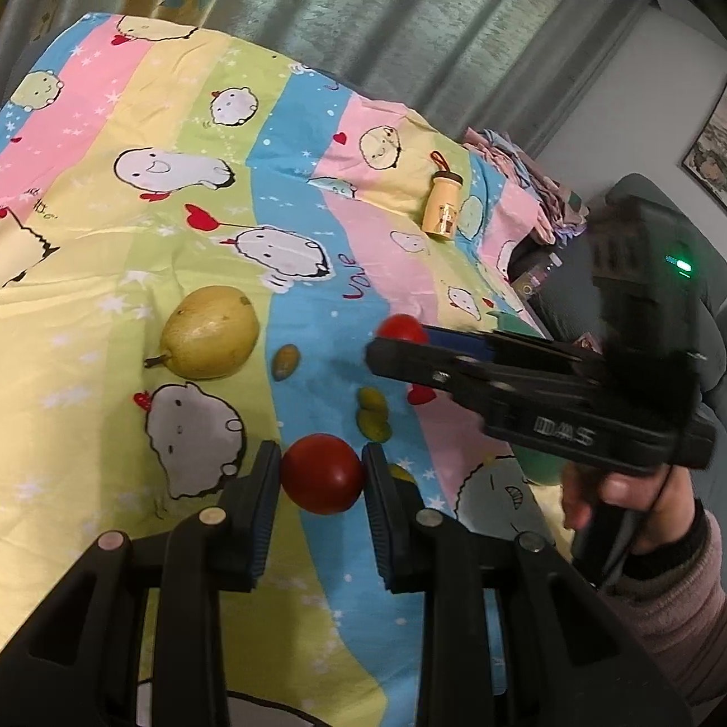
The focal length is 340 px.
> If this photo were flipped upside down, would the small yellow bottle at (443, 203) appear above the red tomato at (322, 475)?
No.
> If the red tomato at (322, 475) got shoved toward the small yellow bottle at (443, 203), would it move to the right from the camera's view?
Yes.
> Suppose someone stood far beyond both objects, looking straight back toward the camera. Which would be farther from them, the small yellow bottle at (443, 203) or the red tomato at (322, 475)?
The red tomato.
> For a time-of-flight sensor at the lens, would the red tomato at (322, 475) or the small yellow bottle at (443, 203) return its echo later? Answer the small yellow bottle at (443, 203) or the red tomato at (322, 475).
The small yellow bottle.
